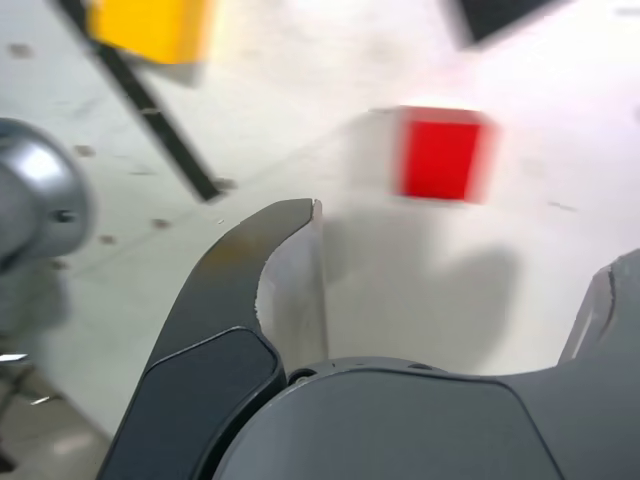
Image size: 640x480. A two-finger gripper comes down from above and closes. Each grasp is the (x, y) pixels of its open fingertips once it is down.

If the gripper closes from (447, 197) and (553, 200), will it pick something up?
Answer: No

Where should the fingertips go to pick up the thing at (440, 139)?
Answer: [[381, 144], [489, 149]]

